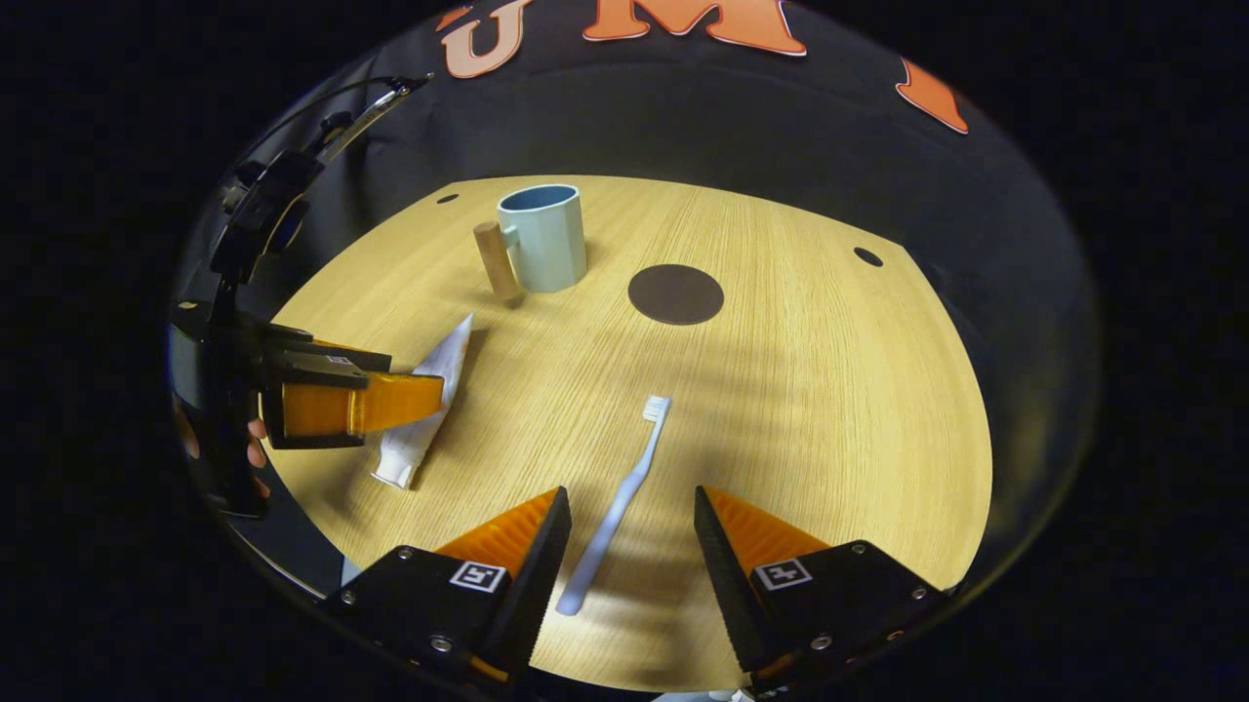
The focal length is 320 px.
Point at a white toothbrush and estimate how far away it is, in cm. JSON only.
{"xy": [657, 406], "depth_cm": 19.2}
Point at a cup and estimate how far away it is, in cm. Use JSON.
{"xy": [535, 230], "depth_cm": 21.7}
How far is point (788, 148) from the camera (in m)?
0.325
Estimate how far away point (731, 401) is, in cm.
19.4
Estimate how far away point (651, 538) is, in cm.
14.1
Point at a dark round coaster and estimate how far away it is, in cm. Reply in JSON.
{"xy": [674, 291], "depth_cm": 26.3}
